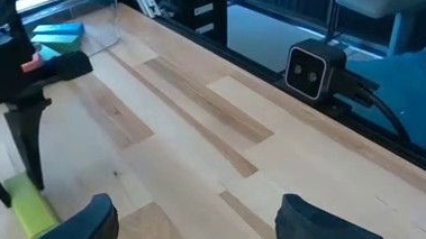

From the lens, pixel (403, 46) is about 87 centimetres away.
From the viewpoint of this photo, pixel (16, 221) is 27 centimetres away.
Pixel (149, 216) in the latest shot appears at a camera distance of 28 centimetres.
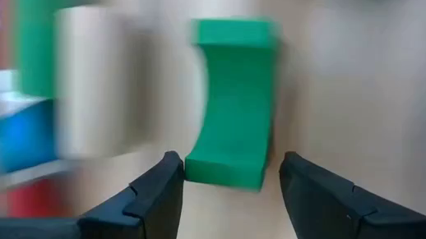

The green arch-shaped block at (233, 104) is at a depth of 11 centimetres.
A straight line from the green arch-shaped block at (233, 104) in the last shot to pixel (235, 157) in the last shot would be 2 centimetres long.
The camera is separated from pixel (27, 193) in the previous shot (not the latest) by 28 centimetres.
